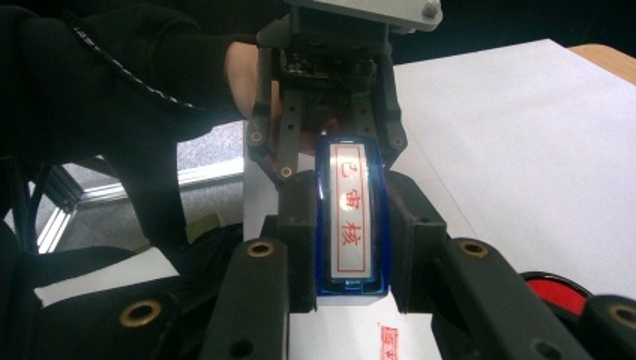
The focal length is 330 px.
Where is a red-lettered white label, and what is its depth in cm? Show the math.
Location: (347, 164)
Opposite edges: (349, 144), (351, 277)
Span in the image = √((351 − 349)² + (277 − 144)²) = 133 px
Physical span ≈ 3.8 cm
Distance from the camera = focal length × physical span ÷ span in the image = 330 × 3.8 ÷ 133 = 9.4 cm
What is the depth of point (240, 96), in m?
0.242
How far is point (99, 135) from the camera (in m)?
0.295
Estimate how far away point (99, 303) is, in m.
0.256
